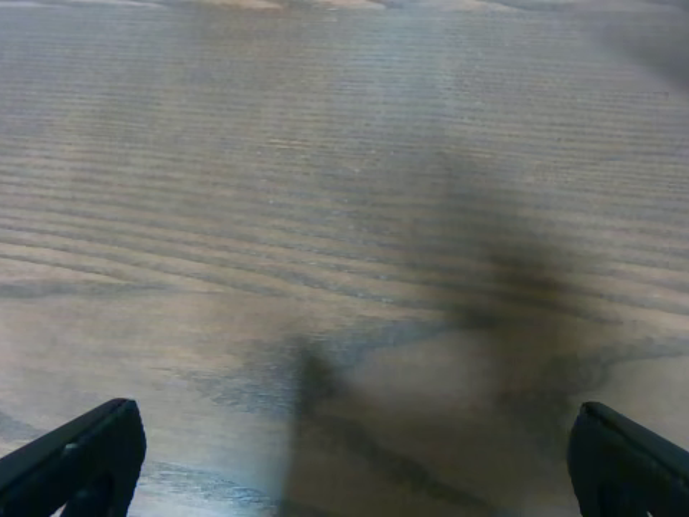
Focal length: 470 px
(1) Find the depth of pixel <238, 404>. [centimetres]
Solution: approximately 17.8 cm
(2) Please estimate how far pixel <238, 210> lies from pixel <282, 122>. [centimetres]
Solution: approximately 5.4 cm
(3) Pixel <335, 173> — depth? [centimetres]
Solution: approximately 22.0 cm
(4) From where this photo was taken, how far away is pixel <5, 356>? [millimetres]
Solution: approximately 196 mm
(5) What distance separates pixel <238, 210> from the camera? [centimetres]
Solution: approximately 21.6 cm
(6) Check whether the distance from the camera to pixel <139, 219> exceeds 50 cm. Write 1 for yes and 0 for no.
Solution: 0
